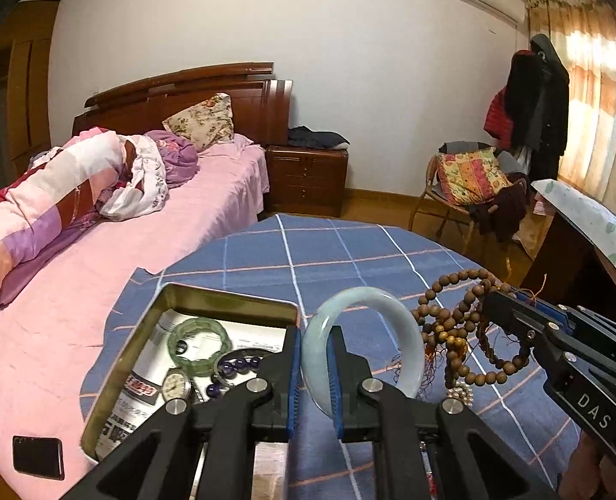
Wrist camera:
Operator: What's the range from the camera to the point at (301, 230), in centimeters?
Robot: 44.9
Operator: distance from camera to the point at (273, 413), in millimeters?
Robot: 69
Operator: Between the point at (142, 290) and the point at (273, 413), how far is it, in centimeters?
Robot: 31.5
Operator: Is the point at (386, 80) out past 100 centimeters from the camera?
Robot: Yes.
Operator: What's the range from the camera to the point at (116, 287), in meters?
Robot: 0.500
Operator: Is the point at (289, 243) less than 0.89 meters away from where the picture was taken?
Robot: Yes.
